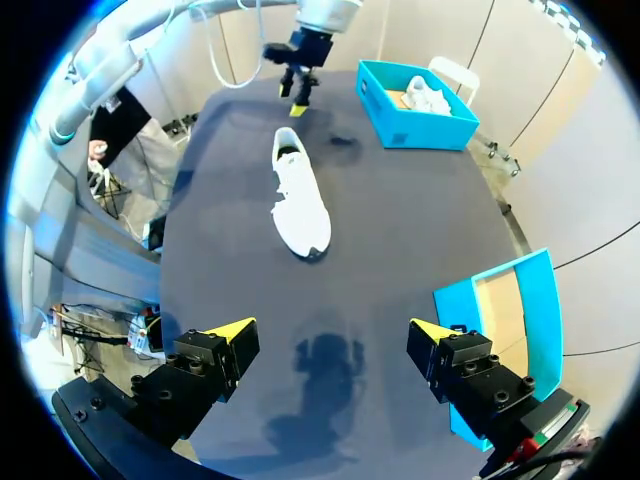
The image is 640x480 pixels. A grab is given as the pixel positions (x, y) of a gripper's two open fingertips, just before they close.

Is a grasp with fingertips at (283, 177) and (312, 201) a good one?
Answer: No

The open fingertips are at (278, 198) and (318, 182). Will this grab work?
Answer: Yes

